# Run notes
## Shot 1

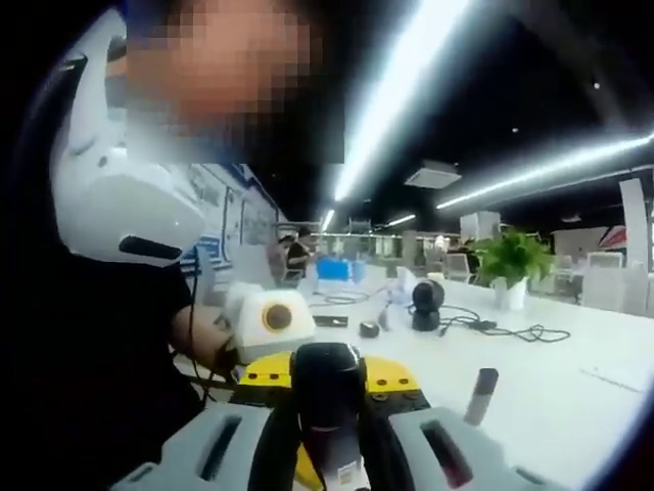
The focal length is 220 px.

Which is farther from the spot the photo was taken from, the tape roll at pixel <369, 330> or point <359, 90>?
point <359, 90>
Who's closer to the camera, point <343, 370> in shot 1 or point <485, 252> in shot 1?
point <343, 370> in shot 1
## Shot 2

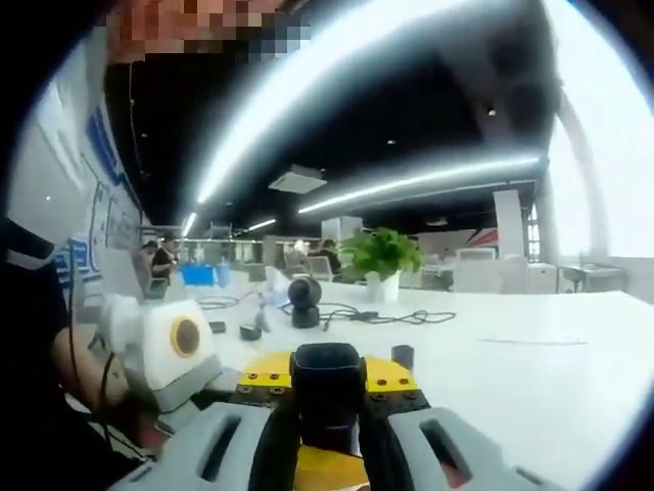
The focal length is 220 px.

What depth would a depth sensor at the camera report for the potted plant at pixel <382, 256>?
0.83 m
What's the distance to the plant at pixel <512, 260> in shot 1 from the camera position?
0.58 m
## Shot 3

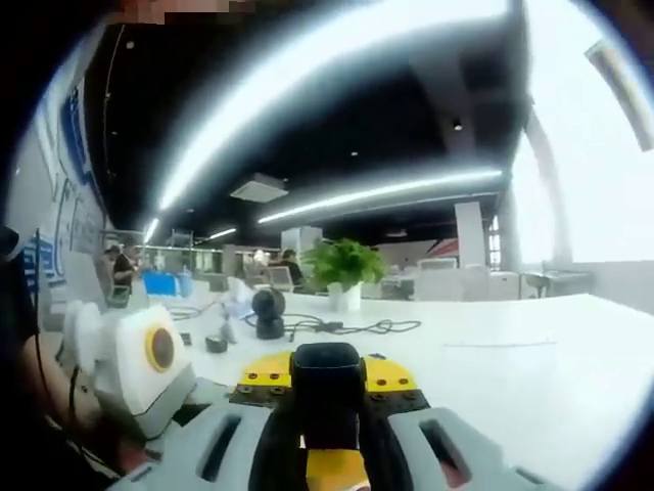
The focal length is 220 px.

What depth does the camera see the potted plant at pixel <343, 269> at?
0.85 m
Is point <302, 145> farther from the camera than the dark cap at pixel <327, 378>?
yes
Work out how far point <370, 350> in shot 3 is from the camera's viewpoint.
0.45 m
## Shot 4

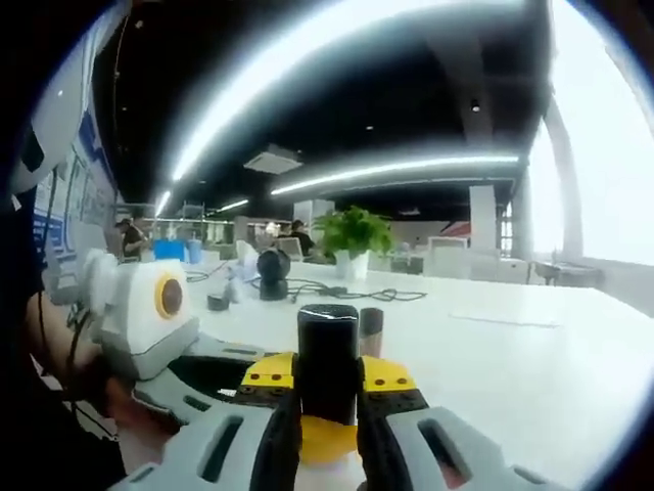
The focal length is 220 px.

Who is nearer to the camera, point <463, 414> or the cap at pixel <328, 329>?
the cap at pixel <328, 329>
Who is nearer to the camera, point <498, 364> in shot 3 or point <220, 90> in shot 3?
point <498, 364> in shot 3
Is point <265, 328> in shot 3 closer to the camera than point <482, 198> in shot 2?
yes
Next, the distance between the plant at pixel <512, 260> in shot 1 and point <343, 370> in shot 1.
0.79 m
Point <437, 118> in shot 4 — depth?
2.25 m
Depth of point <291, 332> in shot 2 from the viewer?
0.52 m
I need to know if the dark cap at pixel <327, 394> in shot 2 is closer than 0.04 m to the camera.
no
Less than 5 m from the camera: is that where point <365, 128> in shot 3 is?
yes
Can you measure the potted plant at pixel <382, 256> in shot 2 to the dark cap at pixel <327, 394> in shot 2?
0.77 m
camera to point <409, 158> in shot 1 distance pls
3.22 m
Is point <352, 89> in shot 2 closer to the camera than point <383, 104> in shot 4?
yes
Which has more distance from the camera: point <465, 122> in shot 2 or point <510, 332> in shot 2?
point <465, 122> in shot 2
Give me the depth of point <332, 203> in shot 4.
5.15 m
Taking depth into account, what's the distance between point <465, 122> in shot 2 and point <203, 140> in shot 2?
3.54 m
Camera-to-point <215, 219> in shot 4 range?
4.63 m
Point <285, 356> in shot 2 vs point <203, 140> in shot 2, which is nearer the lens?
point <285, 356> in shot 2
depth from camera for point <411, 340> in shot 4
0.33 m
